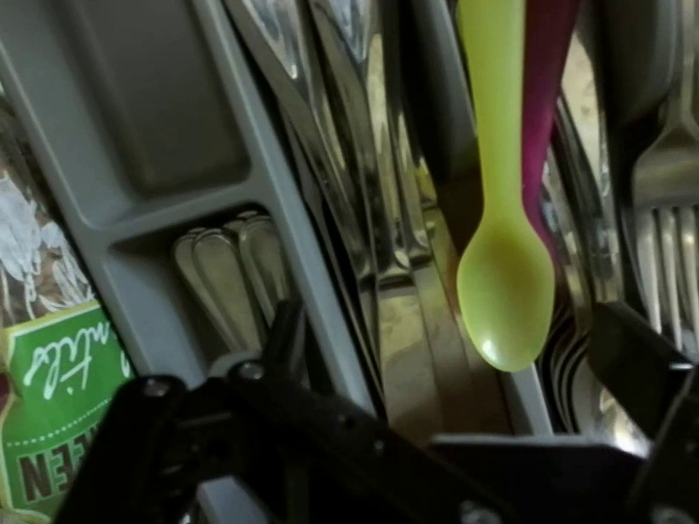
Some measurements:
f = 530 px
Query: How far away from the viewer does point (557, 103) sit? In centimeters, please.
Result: 18.0 centimeters
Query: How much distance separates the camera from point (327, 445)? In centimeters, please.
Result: 8.6 centimeters
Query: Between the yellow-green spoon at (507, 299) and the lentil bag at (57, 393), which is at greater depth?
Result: the yellow-green spoon
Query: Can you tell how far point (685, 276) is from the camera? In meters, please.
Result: 0.187 meters
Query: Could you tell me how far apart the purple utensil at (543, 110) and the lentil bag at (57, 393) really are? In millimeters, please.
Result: 172 millimeters
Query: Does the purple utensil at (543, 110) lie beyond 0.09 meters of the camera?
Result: yes
